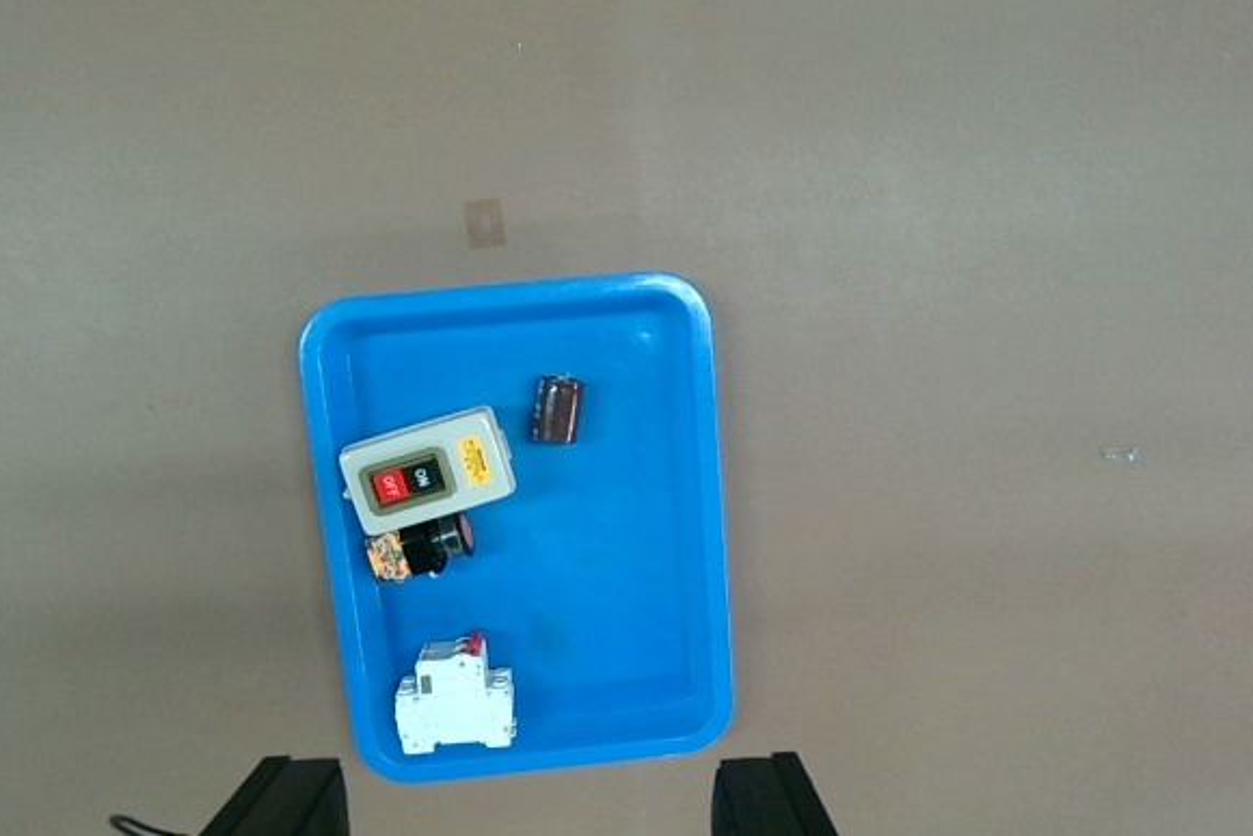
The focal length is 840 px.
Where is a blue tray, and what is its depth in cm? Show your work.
Position in the image: (593, 582)
Edges: (499, 286), (547, 767)
Span in pixels = √((547 − 499)² + (767 − 286)²) = 483 px
Actual span ≈ 32.9 cm
Distance from the camera = focal length × actual span / span in pixels = 840 × 32.9 / 483 = 57.2 cm
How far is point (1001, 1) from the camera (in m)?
0.542
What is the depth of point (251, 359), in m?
0.556
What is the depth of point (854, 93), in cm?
54.7
